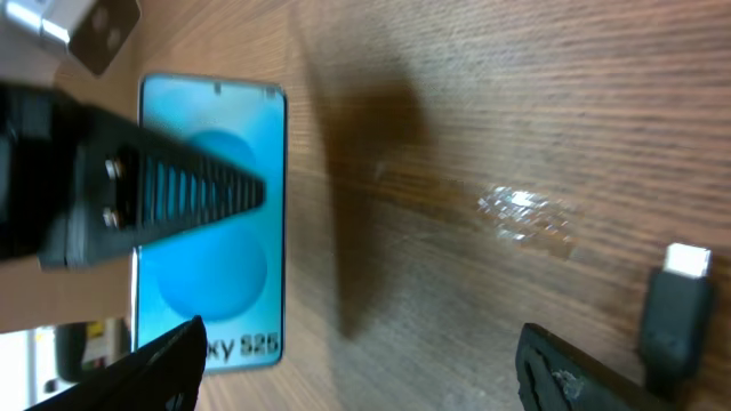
- the phone separation from fingertips: 10.4 centimeters.
